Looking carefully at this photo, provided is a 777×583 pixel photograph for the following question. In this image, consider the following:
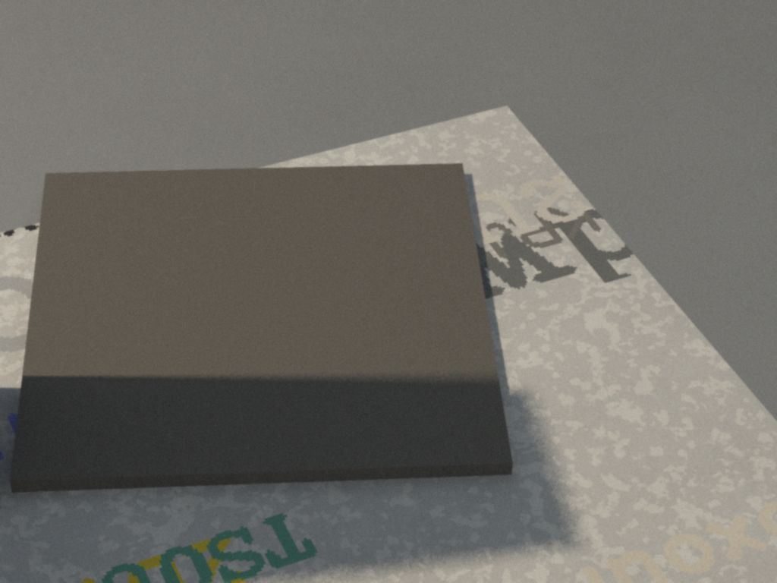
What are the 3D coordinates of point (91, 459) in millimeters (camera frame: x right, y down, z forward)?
(-64, 36, 394)

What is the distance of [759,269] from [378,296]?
0.097 metres

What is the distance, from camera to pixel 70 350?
0.420 metres

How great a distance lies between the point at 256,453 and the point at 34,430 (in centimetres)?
4.9

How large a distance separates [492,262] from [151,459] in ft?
0.348

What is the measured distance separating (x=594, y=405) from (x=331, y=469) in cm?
6.4

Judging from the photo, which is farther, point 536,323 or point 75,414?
point 536,323

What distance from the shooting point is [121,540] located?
1.254 ft

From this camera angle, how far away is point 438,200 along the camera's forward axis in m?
0.466

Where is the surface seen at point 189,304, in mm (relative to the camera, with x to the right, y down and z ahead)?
(-47, 3, 433)

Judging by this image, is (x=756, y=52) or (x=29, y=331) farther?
(x=756, y=52)

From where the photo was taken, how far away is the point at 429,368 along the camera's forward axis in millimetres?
418

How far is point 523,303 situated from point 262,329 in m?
0.064

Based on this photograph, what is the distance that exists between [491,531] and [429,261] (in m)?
0.085

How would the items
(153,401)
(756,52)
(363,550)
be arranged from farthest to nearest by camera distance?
(756,52) > (153,401) > (363,550)

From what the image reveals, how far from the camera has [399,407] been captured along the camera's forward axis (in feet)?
1.341

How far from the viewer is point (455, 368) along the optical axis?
1.373ft

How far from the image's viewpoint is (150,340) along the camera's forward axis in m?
0.423

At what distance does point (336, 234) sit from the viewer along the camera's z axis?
454mm

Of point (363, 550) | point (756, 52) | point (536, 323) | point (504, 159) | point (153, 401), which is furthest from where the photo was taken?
point (756, 52)

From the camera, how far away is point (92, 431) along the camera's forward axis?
40.1 centimetres

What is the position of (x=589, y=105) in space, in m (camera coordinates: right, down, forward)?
(0.056, -0.052, 0.509)
